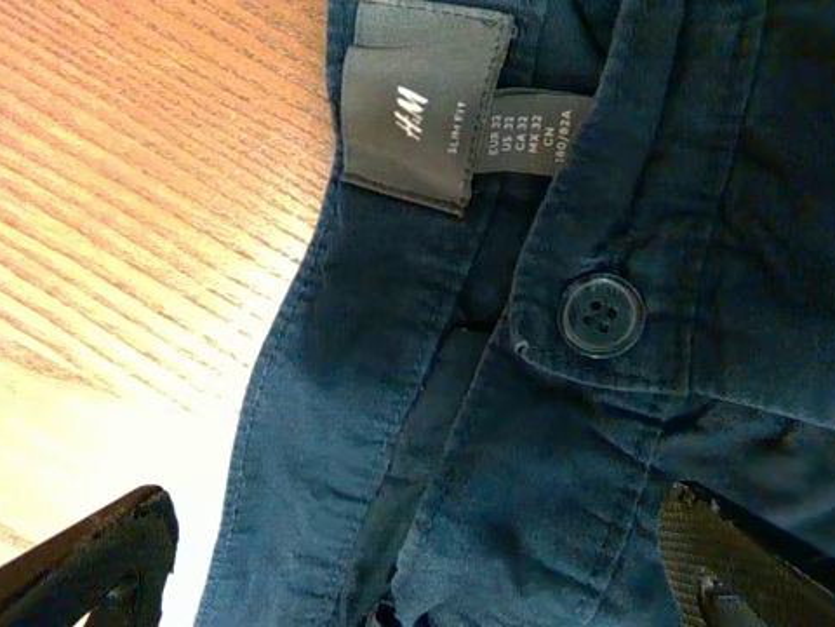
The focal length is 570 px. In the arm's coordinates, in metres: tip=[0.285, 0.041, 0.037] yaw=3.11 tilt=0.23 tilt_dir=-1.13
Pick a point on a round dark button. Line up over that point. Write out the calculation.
Round dark button: at (602, 314)
Where the gripper would land: (432, 413)
Error right in the image ≈ 0.036 m
Error up in the image ≈ 0.026 m
Image right, in the arm's axes = (cos(yaw), sin(yaw)) = (cos(3.11), sin(3.11)) = (-1.000, 0.032)
Image up, in the arm's axes = (-sin(yaw), cos(yaw)) = (-0.032, -1.000)
Move = error right × image right + error up × image up = 0.036 × (-1.000, 0.032) + 0.026 × (-0.032, -1.000) = (-0.037, -0.025) m
Target = tip + move = (0.285, 0.041) + (-0.037, -0.025) = (0.248, 0.016) m
Length of the move = √((-0.037)² + (-0.025)²) = 0.045 m
Lined up already (within 0.02 m)? 0.045 ≥ 0.02, so no
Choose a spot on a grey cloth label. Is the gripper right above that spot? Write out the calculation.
Grey cloth label: at (418, 121)
Where the gripper would land: (432, 413)
Error right in the image ≈ -0.003 m
Error up in the image ≈ 0.066 m
Image right, in the arm's axes = (cos(yaw), sin(yaw)) = (cos(3.11), sin(3.11)) = (-1.000, 0.032)
Image up, in the arm's axes = (-sin(yaw), cos(yaw)) = (-0.032, -1.000)
Move = error right × image right + error up × image up = -0.003 × (-1.000, 0.032) + 0.066 × (-0.032, -1.000) = (0.001, -0.066) m
Target = tip + move = (0.285, 0.041) + (0.001, -0.066) = (0.286, -0.025) m
Length of the move = √(0.001² + (-0.066)²) = 0.066 m
Lined up (within 0.02 m)? 0.066 ≥ 0.02, so no
